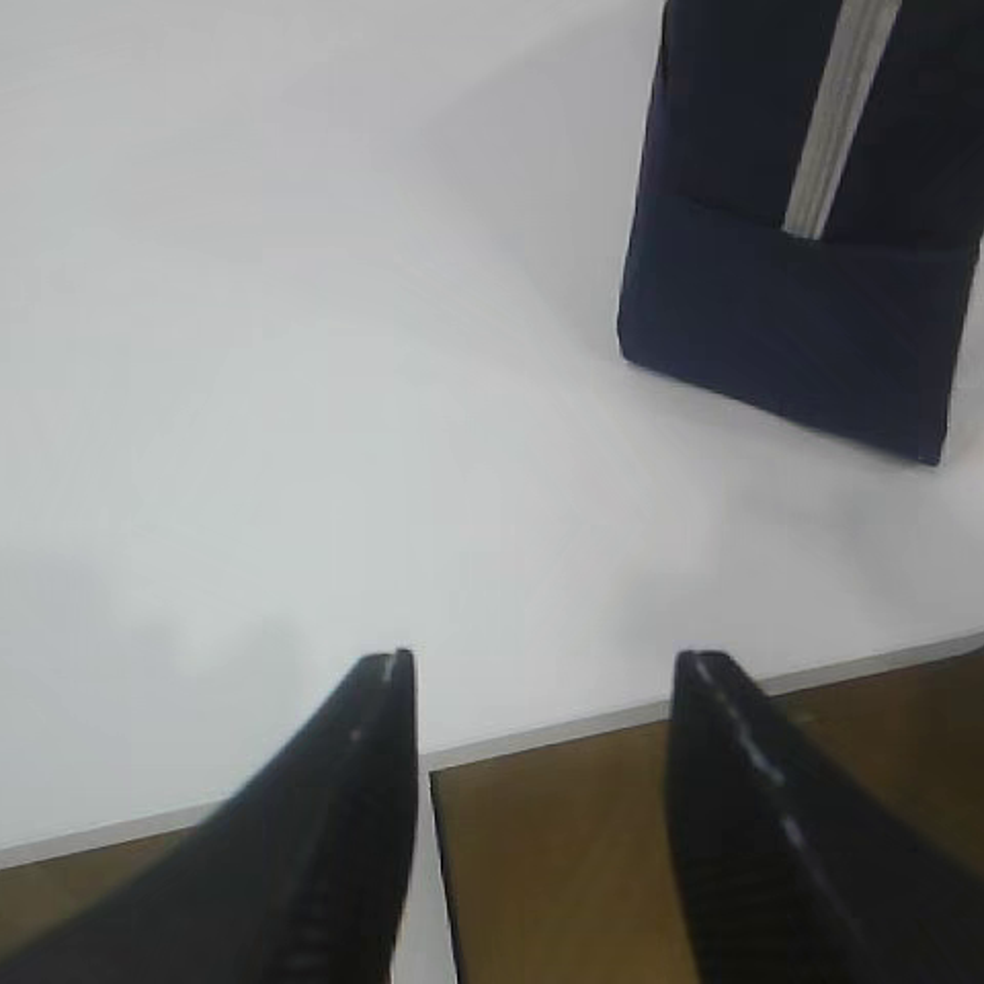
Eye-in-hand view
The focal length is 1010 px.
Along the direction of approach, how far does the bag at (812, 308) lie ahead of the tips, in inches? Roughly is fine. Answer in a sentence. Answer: Along the tool axis, the bag at (812, 308) sits beyond the tool tip by 11 inches.
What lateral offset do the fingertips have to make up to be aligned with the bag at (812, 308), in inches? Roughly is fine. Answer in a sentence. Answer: Measured sideways from the fingers, the position of the bag at (812, 308) is 4 inches to the right.
